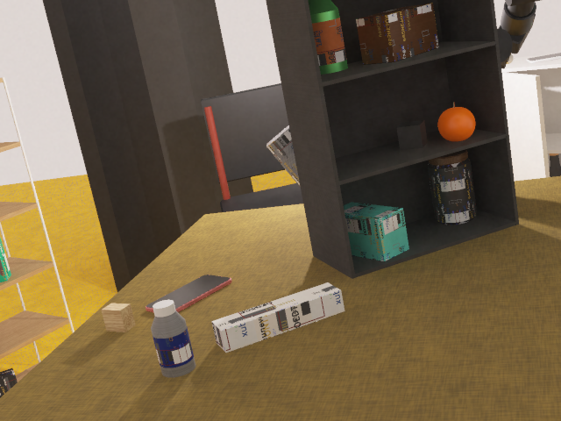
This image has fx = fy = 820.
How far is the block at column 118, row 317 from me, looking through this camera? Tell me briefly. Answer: The block at column 118, row 317 sits about 1.34 m away.
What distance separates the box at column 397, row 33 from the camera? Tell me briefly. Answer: The camera is 1.38 m from the box at column 397, row 33.
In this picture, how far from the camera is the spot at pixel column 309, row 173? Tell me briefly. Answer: 1.43 m from the camera.
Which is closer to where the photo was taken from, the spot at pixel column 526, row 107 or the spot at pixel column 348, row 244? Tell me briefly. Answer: I'd say the spot at pixel column 348, row 244.
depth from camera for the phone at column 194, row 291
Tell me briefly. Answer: It's roughly 1.44 m from the lens.
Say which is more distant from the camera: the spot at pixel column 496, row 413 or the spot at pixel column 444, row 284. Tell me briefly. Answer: The spot at pixel column 444, row 284 is the farther one.
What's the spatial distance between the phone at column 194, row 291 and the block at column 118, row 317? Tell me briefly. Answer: 0.16 m
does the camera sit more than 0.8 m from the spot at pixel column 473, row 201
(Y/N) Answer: Y
